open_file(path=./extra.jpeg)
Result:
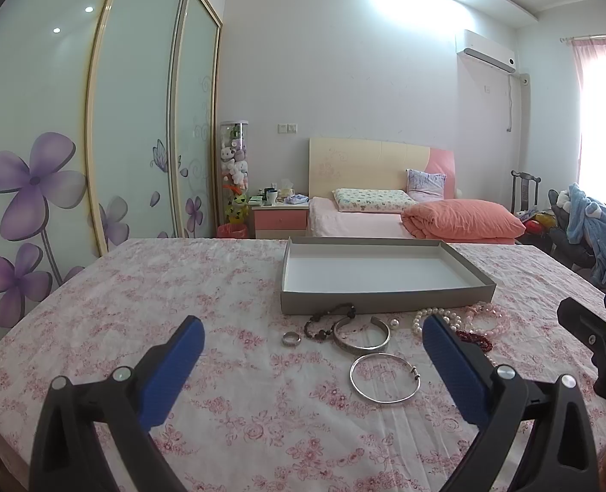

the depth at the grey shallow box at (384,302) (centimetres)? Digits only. 32.4
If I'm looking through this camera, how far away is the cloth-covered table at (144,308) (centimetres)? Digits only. 32.4
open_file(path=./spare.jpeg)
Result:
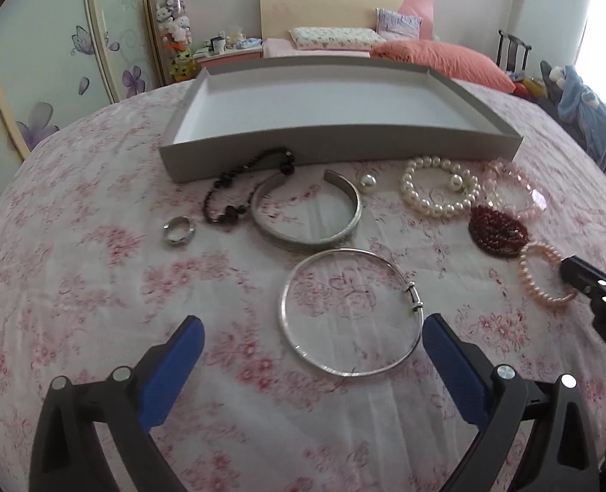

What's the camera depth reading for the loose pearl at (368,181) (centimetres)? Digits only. 16.6
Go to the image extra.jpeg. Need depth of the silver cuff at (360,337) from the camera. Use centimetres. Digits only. 29.0
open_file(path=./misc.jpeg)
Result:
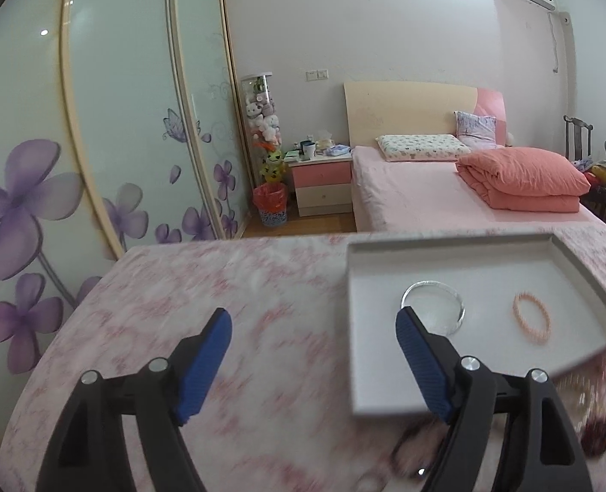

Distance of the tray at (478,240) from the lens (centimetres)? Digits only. 28.9
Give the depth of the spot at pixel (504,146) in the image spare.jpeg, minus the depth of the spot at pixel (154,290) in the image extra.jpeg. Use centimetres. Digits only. -18.6
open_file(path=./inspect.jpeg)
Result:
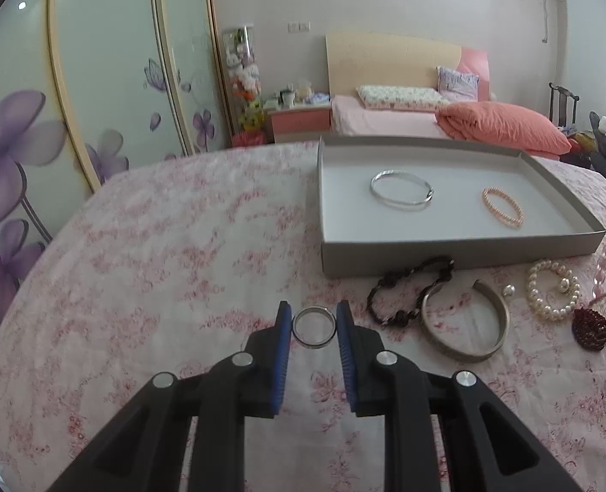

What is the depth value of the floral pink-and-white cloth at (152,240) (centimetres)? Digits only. 24.9
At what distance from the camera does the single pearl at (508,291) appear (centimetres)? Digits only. 14.8
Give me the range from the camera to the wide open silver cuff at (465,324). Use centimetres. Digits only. 14.6
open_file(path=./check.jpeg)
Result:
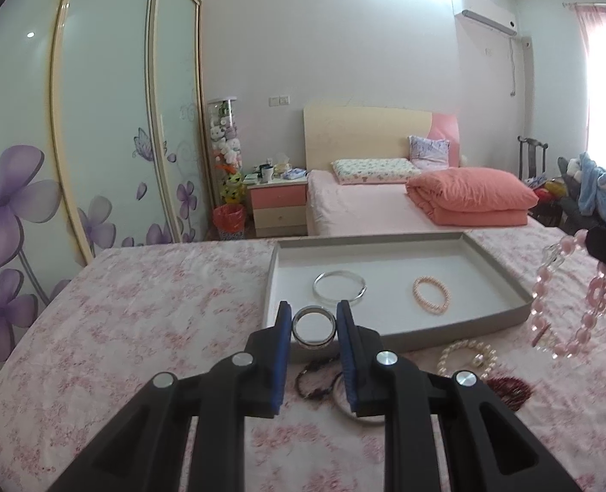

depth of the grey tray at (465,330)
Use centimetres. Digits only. 22.8
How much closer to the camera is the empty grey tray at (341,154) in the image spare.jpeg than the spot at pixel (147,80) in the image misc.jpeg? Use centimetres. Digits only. 70.3
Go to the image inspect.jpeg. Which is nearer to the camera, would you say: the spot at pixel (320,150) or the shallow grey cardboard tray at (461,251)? shallow grey cardboard tray at (461,251)
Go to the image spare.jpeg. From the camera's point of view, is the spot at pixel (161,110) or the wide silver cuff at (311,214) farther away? spot at pixel (161,110)
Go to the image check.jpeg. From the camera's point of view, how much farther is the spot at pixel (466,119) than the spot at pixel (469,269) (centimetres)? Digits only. 169.9
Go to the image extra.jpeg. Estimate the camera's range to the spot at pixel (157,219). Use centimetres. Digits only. 137.3
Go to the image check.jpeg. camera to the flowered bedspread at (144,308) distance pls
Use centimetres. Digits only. 31.9
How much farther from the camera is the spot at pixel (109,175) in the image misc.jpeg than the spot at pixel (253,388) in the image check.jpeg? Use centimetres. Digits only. 67.9
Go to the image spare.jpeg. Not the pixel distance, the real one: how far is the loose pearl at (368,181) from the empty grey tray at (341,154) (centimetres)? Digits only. 3.3
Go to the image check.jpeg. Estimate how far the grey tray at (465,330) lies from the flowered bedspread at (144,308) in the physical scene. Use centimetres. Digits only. 40.8
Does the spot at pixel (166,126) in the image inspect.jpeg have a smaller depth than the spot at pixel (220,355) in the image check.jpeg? No
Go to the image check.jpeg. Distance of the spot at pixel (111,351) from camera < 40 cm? Yes
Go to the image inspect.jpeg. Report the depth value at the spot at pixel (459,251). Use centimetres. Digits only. 16.3
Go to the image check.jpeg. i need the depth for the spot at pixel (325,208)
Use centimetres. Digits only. 146.7
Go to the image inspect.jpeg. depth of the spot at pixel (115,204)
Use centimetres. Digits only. 33.3
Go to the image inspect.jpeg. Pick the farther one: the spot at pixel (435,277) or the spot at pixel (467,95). spot at pixel (467,95)
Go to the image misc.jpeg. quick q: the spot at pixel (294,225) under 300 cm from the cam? Yes
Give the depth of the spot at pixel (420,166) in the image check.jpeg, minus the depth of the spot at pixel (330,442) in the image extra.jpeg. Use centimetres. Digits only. 181.7
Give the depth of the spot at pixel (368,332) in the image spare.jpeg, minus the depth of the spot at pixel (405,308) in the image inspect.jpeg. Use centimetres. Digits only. -4.6
